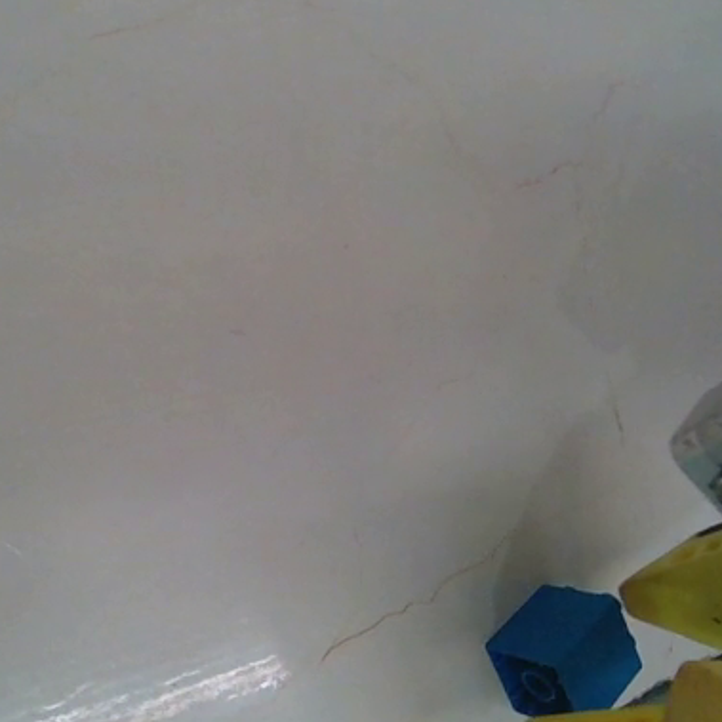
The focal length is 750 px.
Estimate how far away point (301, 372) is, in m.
0.23
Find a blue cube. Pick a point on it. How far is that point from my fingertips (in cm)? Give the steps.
Where the fingertips would meet: at (289, 702), depth ≈ 9.4 cm
Blue cube: at (566, 654), depth ≈ 24.9 cm
Forward = object depth − fingertip depth = 24.9 − 9.4 = 15.5 cm
Right of the fingertips ≈ 9.5 cm
Down from the fingertips ≈ 4.2 cm
Straight-line distance = √(forward² + right² + down²) = √(15.5² + 9.5² + 4.2²) = 18.7 cm
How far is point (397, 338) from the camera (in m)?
0.25
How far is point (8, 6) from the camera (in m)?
0.19
